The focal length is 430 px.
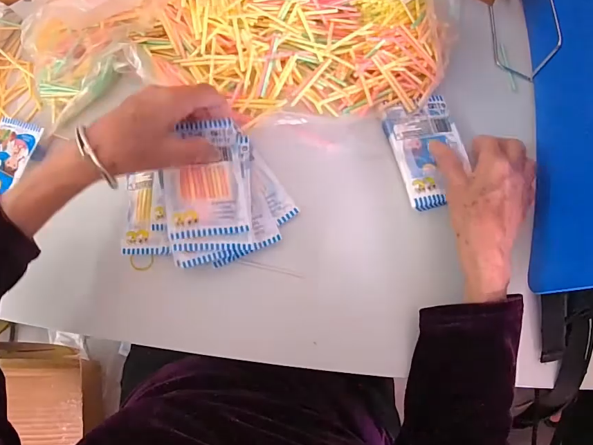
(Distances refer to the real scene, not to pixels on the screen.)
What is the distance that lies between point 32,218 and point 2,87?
29.4cm

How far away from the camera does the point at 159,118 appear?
0.935ft

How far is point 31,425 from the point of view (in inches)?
18.14

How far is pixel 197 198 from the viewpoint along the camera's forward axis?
34.1 centimetres

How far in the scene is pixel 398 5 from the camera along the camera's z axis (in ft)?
1.252

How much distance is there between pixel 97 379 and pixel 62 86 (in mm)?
796

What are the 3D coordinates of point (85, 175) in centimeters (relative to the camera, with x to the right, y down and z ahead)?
(-14.0, -3.5, 26.3)

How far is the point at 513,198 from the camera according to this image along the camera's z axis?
315 millimetres

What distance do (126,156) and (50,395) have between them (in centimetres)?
43.4

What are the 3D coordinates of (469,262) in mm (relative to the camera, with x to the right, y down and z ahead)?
(135, 26, 308)

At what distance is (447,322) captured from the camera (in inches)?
13.20

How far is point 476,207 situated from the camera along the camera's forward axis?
31.0 cm

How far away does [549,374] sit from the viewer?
0.343 metres

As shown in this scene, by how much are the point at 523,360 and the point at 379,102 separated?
0.893 feet

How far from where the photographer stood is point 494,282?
30.4cm

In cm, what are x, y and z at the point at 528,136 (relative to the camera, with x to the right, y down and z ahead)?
(25.1, -9.8, 40.1)
